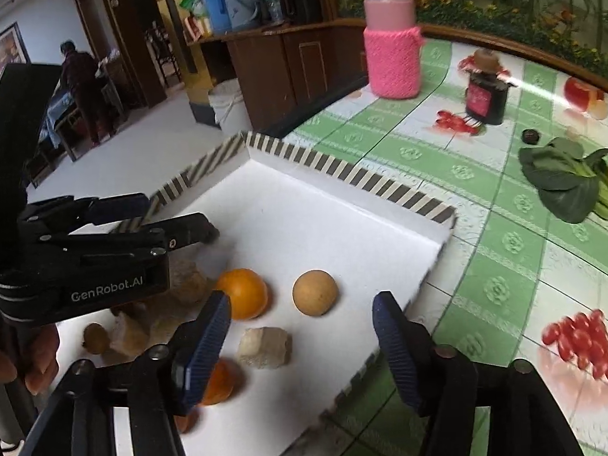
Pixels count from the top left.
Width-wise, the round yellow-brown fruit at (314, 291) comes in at 2.8 cm.
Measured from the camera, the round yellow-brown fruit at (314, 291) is 16.2 cm away.
